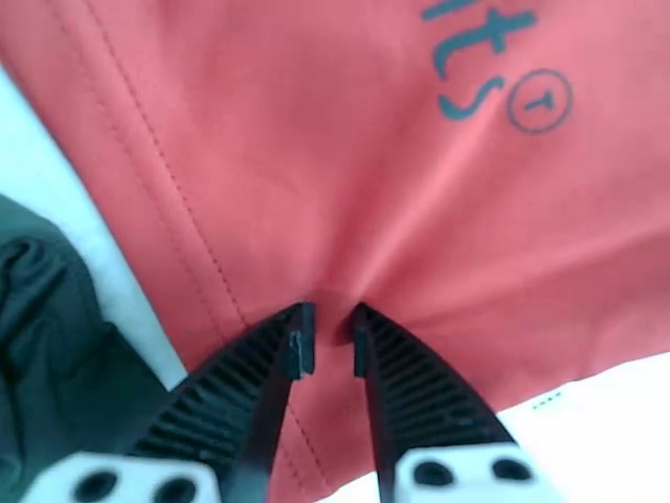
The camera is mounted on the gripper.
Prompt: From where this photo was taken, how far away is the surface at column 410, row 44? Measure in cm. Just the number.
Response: 10.4

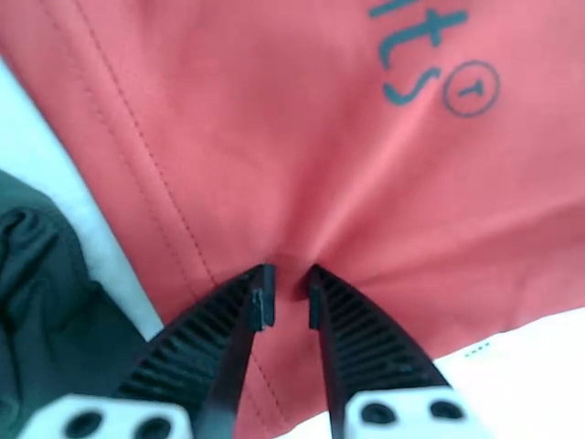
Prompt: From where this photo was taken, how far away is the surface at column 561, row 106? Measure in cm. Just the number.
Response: 11.2

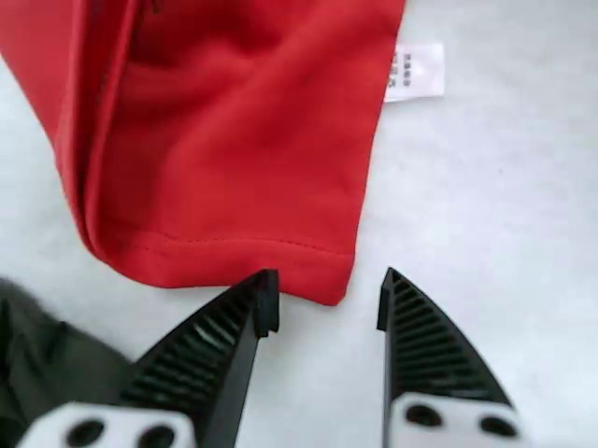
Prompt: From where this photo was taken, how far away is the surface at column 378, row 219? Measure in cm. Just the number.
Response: 13.5

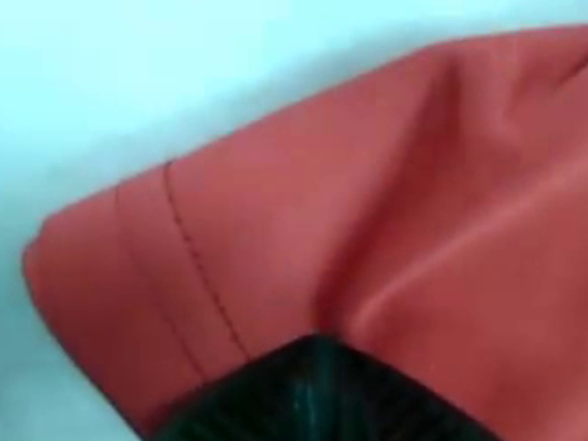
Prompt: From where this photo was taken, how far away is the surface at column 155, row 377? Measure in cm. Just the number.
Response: 11.9

